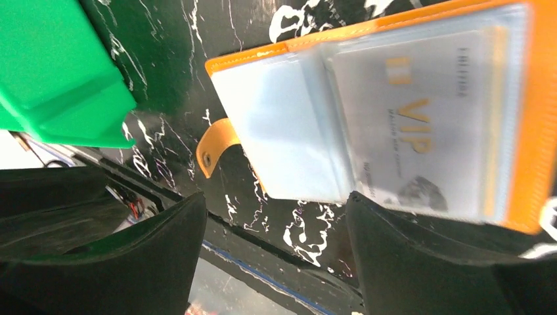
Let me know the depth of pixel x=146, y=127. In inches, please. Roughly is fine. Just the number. 11
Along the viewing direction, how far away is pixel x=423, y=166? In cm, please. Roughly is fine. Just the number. 13
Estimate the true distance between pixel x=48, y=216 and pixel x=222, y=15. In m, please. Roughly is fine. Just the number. 0.12
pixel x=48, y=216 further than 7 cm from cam yes
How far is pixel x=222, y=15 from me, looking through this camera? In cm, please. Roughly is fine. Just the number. 15
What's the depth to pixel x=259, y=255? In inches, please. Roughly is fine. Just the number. 13
